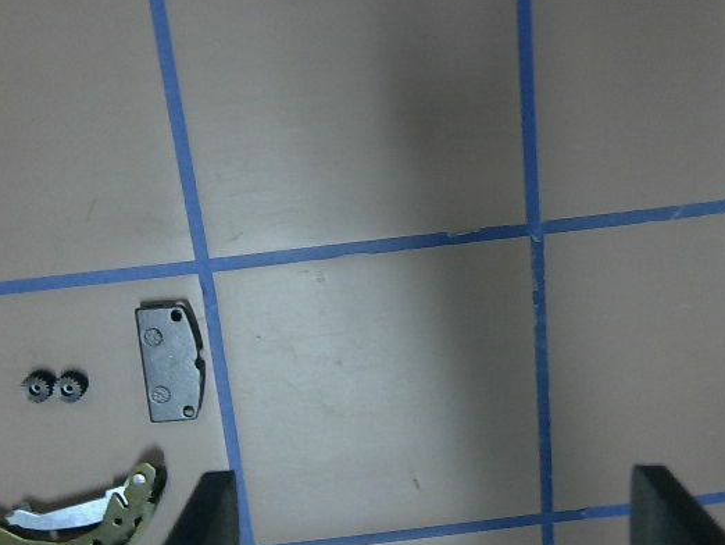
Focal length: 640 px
Determine whether the surface at (378, 396) is positioned at a distance of less than 1 m from the camera. Write 1 for yes and 0 for no.
1

What distance separates the surface at (654, 11) from the camera? Roughly is fine. Reply in plain English.
The z-distance from the camera to the surface at (654, 11) is 0.43 m.

How far away does the surface at (556, 526) sit from the point where this was shot? Roughly is fine. Reply in plain English.
From the viewpoint of this photo, the surface at (556, 526) is 0.53 m away.

Please verify whether the lens is less than 0.3 m from the surface at (389, 456). Write 1 for yes and 0 for no.
0

How far is the surface at (75, 285) from me, looking through this camera? Roughly is fine. Reply in plain English.
Measured from the camera, the surface at (75, 285) is 0.47 m away.

How far is the surface at (224, 303) from me, looking through this camera? Roughly is fine. Reply in plain English.
The camera sees the surface at (224, 303) at a depth of 0.48 m.

For the log: distance between the surface at (556, 526) and the surface at (75, 285)? Roughly is fine. Reply in plain English.
The distance of the surface at (556, 526) from the surface at (75, 285) is about 0.42 m.

